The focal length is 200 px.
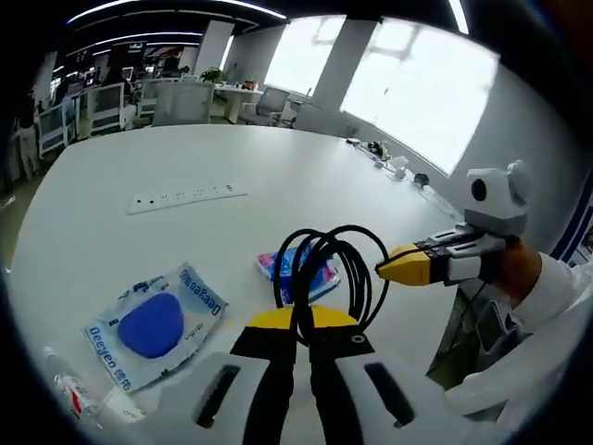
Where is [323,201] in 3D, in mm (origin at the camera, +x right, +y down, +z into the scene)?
(62, -56, 566)

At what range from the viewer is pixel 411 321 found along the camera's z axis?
0.325 metres

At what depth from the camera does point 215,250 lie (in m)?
0.315

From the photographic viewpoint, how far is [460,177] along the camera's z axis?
156.5 cm

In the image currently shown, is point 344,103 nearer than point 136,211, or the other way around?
point 136,211

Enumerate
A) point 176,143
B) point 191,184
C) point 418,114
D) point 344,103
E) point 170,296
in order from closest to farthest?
point 170,296 < point 191,184 < point 176,143 < point 418,114 < point 344,103

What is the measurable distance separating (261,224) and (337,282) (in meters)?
0.194

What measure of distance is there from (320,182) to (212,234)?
0.425 m

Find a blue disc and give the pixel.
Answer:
(148, 324)

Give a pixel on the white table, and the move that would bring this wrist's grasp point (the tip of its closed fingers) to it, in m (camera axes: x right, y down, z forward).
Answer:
[278, 176], offset (-0.071, -0.187, 0.468)

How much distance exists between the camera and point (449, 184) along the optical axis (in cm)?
168.6

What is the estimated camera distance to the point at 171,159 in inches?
18.77

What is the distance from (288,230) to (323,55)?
347.6 cm

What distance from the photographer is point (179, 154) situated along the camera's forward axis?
51.3 cm

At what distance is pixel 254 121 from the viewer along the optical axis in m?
2.619

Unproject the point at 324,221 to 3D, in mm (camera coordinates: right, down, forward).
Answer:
(56, 0, 491)

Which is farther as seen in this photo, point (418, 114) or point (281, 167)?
point (418, 114)

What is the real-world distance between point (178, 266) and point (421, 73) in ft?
9.081

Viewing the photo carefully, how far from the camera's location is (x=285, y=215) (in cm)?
45.7
